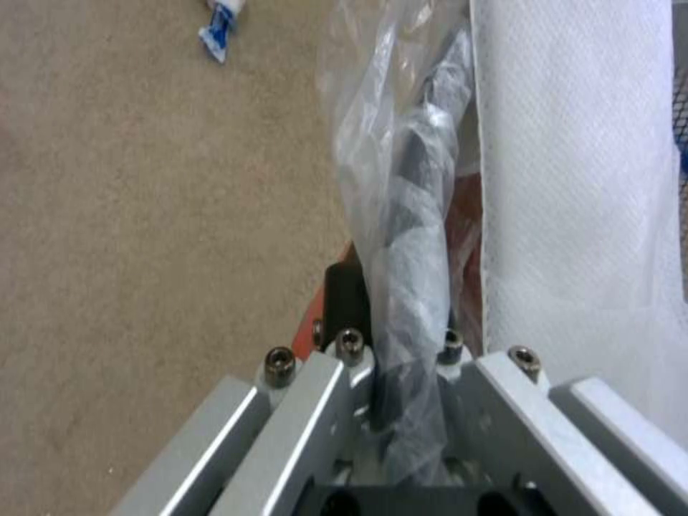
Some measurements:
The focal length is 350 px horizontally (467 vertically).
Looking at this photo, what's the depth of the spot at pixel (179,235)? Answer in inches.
17.6 inches

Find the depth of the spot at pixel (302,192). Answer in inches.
20.3 inches

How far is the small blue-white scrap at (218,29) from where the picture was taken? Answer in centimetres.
55.7 centimetres

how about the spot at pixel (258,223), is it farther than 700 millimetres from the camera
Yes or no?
no

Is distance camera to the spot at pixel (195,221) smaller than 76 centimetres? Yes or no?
yes

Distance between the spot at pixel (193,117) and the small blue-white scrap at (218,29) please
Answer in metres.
0.128 metres

